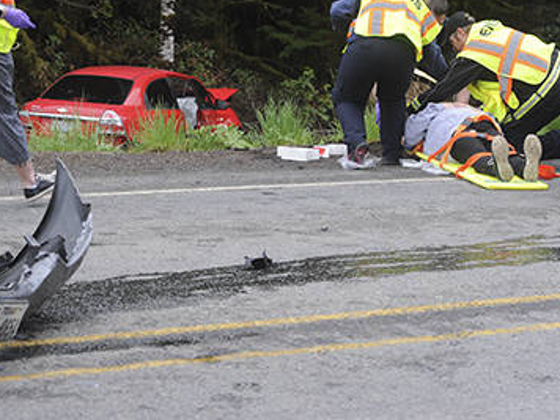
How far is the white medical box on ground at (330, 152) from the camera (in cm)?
2051.6
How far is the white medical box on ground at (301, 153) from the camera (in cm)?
1998.4
